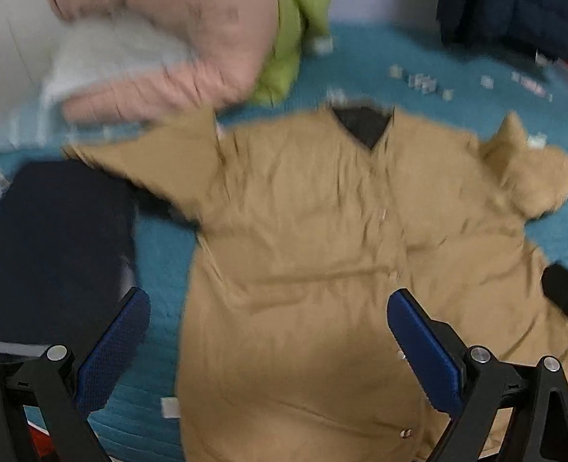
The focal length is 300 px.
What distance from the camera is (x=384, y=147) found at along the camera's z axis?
0.452m

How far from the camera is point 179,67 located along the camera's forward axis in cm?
46.2

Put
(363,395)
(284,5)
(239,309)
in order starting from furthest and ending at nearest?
(284,5)
(239,309)
(363,395)

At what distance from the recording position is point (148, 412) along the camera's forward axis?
256 mm

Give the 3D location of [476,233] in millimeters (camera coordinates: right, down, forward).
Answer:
(259, 8, 340)

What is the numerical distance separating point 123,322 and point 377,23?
3.884 ft

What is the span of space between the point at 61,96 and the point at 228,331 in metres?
0.554

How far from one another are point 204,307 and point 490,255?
357 mm

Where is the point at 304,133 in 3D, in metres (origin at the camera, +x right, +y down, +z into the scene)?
(0.035, -0.162, 0.477)

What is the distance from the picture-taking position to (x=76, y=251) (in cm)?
27.4

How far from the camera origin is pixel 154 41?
437 mm

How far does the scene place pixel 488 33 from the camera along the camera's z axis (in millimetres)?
541

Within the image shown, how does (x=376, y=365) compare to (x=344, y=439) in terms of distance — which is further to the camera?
(x=376, y=365)

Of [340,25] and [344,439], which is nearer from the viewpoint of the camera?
[344,439]

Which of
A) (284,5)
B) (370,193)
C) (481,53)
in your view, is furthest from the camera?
(481,53)

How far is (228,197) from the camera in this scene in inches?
15.03

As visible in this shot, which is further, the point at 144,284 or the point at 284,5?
the point at 284,5

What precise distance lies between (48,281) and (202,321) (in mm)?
183

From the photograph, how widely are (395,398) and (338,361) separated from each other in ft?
0.236

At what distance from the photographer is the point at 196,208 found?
13.42 inches

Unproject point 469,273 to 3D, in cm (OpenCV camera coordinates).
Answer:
(22.6, 5.5, 31.0)

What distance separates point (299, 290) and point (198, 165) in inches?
7.70

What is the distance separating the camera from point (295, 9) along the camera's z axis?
48.4 cm
